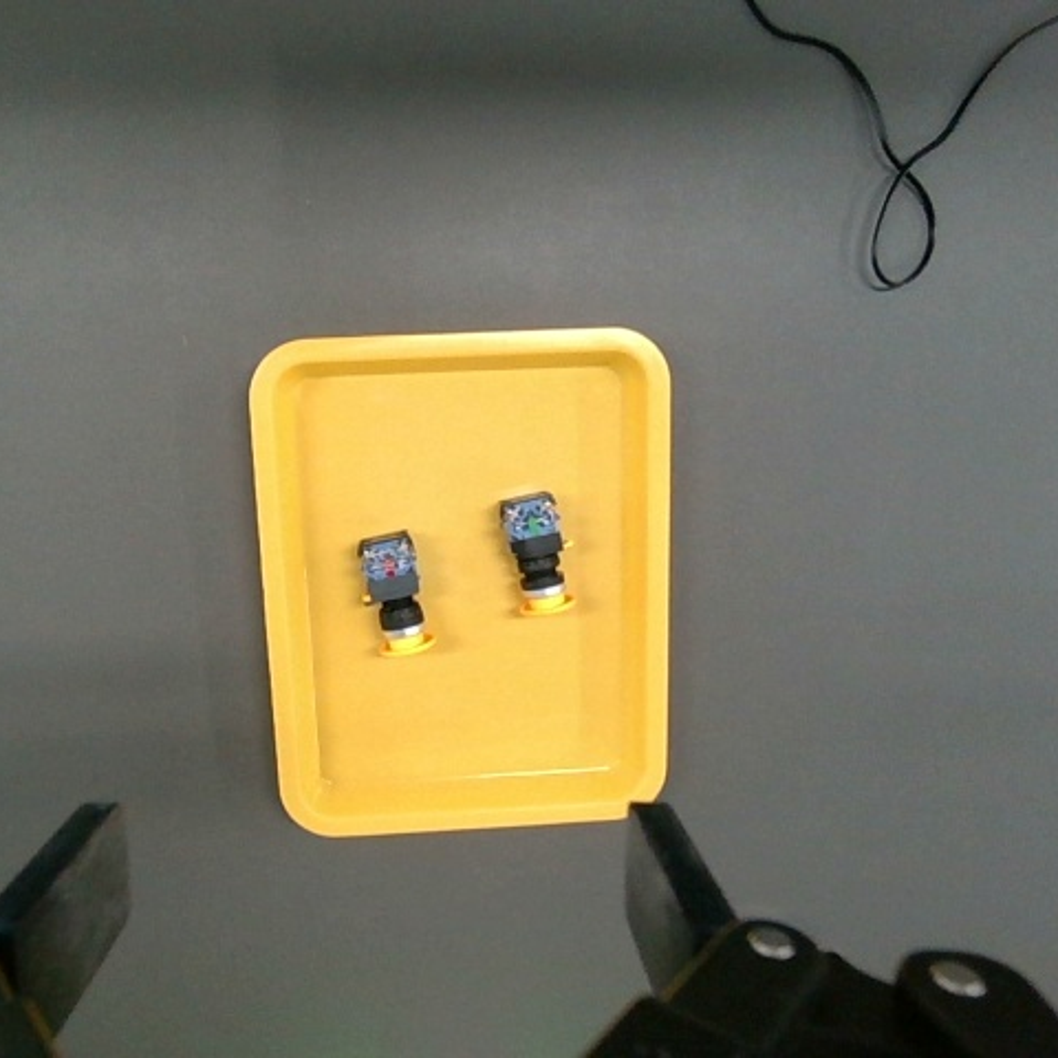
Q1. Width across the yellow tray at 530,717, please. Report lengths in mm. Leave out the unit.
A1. 264

